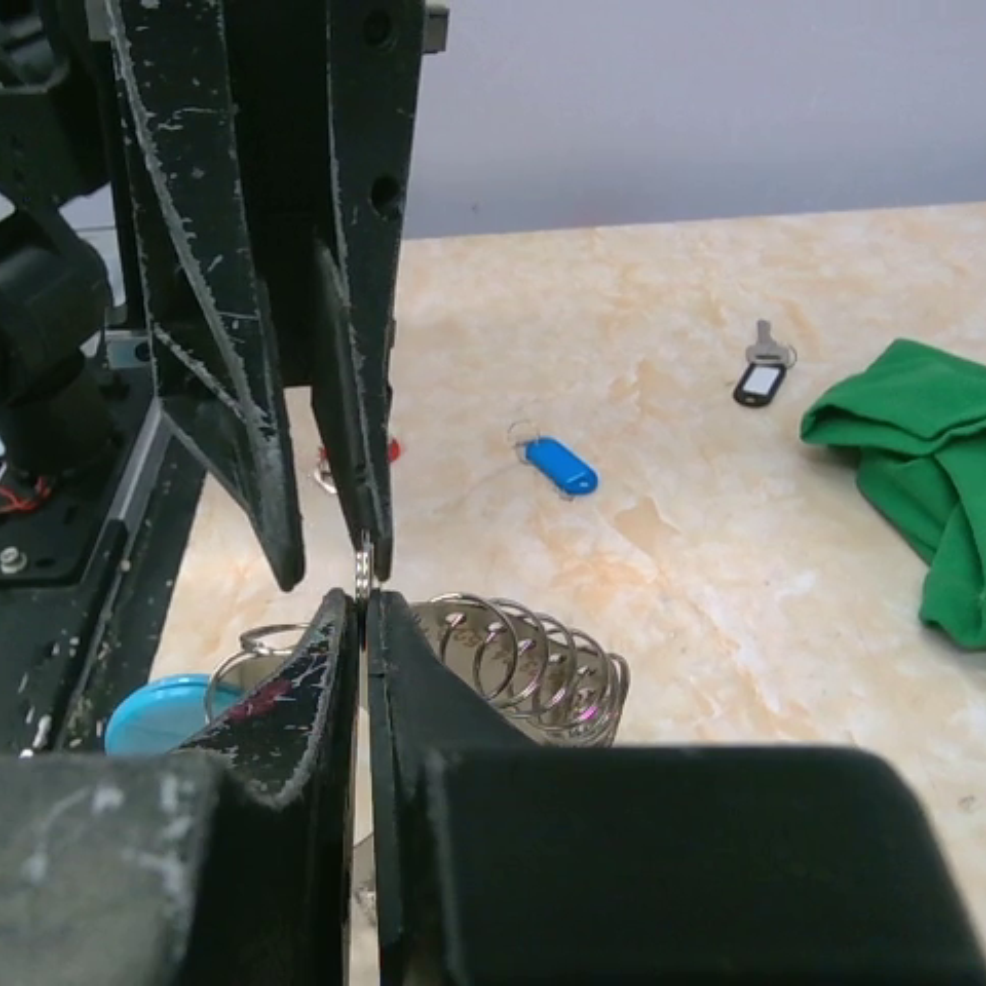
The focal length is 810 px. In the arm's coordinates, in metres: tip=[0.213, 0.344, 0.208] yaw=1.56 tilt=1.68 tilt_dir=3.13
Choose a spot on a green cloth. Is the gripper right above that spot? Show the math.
Green cloth: pixel (947, 430)
Spot straight below the gripper: (412, 954)
Error right in the picture ≈ 0.255 m
Error up in the picture ≈ 0.197 m
Picture right, in the arm's axes = (cos(yaw), sin(yaw)) = (cos(1.56), sin(1.56)) = (0.011, 1.000)
Picture up, in the arm's axes = (-sin(yaw), cos(yaw)) = (-1.000, 0.011)
Move = error right · picture right + error up · picture up = 0.255 · (0.011, 1.000) + 0.197 · (-1.000, 0.011) = (-0.194, 0.257) m
New position = tip + move = (0.213, 0.344) + (-0.194, 0.257) = (0.019, 0.601) m
Distance to move = √((-0.194)² + 0.257²) = 0.322 m
Lined up (within 0.02 m)? 0.322 ≥ 0.02, so no
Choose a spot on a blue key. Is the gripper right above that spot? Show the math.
Blue key: pixel (549, 457)
Spot straight below the gripper: (412, 954)
Error right in the picture ≈ 0.081 m
Error up in the picture ≈ 0.248 m
Picture right, in the arm's axes = (cos(yaw), sin(yaw)) = (cos(1.56), sin(1.56)) = (0.011, 1.000)
Picture up, in the arm's axes = (-sin(yaw), cos(yaw)) = (-1.000, 0.011)
Move = error right · picture right + error up · picture up = 0.081 · (0.011, 1.000) + 0.248 · (-1.000, 0.011) = (-0.247, 0.084) m
New position = tip + move = (0.213, 0.344) + (-0.247, 0.084) = (-0.034, 0.428) m
Distance to move = √((-0.247)² + 0.084²) = 0.261 m
Lined up (within 0.02 m)? 0.261 ≥ 0.02, so no
